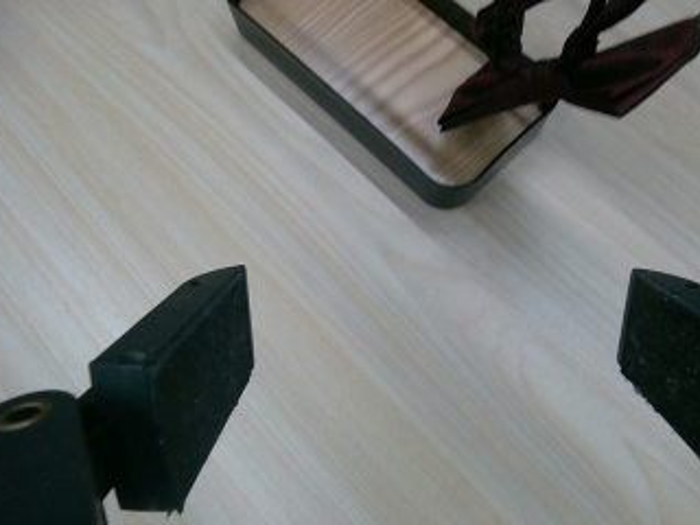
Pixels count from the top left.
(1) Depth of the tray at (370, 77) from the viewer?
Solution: roughly 29.2 cm
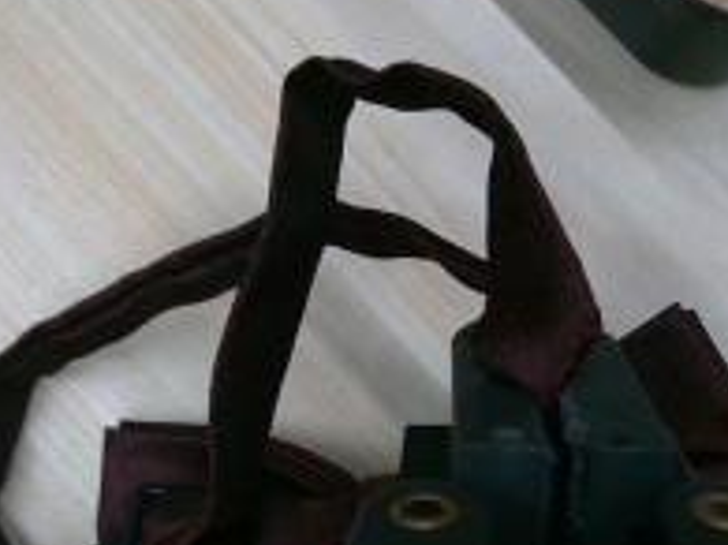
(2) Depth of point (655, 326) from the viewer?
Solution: roughly 15.1 cm
